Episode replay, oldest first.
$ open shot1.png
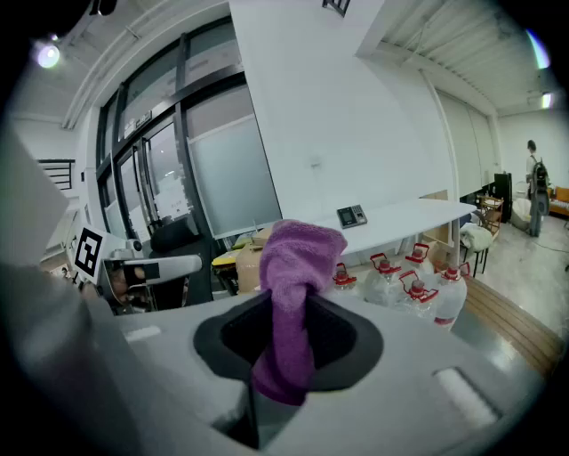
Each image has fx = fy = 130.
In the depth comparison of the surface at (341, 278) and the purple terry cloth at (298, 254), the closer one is the purple terry cloth at (298, 254).
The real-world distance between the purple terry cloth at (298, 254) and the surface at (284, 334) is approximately 65 millimeters.
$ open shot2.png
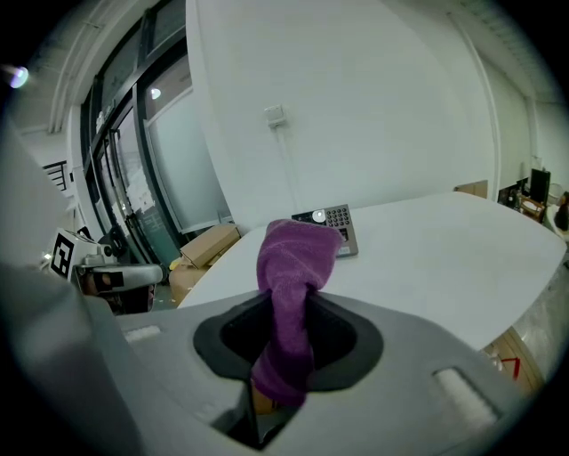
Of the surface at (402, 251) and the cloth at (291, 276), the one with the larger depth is the surface at (402, 251).
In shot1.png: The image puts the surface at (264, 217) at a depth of 1496 millimeters.
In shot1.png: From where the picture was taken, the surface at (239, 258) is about 916 millimeters away.
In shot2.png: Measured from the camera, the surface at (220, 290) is 330 millimeters away.
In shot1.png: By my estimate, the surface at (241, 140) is 1302 millimeters from the camera.
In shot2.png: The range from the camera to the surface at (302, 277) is 96 millimeters.
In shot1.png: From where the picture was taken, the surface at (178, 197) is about 1408 millimeters away.
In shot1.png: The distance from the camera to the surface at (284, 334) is 88 millimeters.
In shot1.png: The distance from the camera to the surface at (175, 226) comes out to 716 millimeters.
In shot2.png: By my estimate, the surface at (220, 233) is 626 millimeters from the camera.
